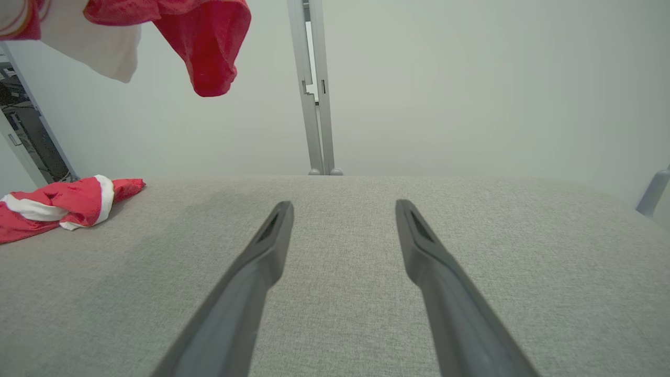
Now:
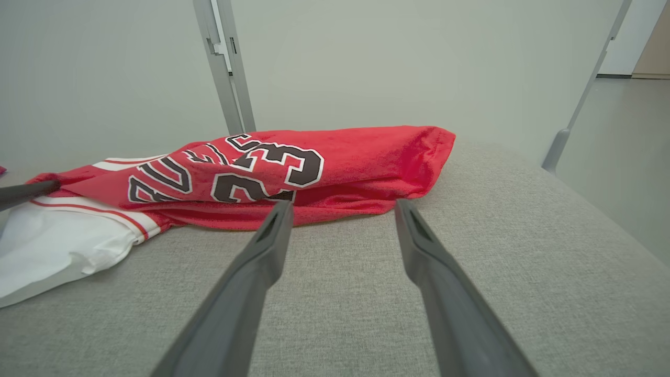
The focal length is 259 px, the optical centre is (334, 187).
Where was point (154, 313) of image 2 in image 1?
[292, 317]
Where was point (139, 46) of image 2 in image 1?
[246, 86]
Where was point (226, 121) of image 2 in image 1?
[309, 150]
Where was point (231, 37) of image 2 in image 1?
[322, 80]
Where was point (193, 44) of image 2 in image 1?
[290, 85]
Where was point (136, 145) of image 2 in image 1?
[231, 168]
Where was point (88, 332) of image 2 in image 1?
hidden
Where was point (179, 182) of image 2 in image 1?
moved
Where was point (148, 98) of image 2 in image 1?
[247, 129]
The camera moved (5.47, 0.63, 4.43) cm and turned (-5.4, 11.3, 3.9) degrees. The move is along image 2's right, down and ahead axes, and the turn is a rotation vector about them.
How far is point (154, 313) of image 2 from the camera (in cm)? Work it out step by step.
Same point in image 1: (292, 317)
Lens distortion: small
Without the rotation = (292, 317) rotated by (5.4, -11.3, -3.9) degrees = (249, 297)
Parallax in x = 249 - 154 = 95 px
Pixels from centre = 249 - 334 = -85 px
Depth = (focal length * move right - pixels from centre * move ahead) / parallax = (259 * 5.47 - (-85) * 4.43) / 95 = (1416.73 - (-376.55)) / 95 = 1793.28 / 95 = 18.9 cm
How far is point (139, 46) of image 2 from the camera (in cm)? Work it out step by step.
Same point in image 1: (246, 86)
Lens distortion: too large to triangulate
Estimated depth ~ 59.2 cm
